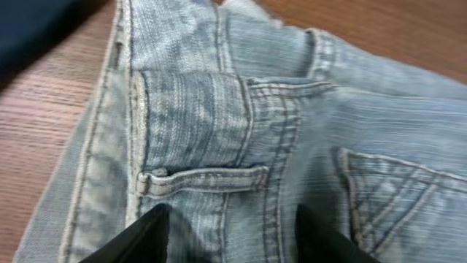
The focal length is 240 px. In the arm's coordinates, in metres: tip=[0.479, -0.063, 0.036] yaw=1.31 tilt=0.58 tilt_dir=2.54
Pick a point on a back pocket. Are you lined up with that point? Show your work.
Back pocket: pixel (407, 197)
Where the gripper would land: (221, 203)
Error right in the picture ≈ 0.119 m
Error up in the picture ≈ -0.001 m
Picture right, in the arm's axes = (cos(yaw), sin(yaw)) = (cos(1.31), sin(1.31)) = (0.258, 0.966)
Picture up, in the arm's axes = (-sin(yaw), cos(yaw)) = (-0.966, 0.258)
Move = error right × picture right + error up × picture up = 0.119 × (0.258, 0.966) + (-0.001) × (-0.966, 0.258) = (0.032, 0.115) m
Target = tip + move = (0.479, -0.063) + (0.032, 0.115) = (0.511, 0.052) m
Length of the move = √(0.032² + 0.115²) = 0.119 m
Lined up (within 0.02 m)? 0.119 ≥ 0.02, so no
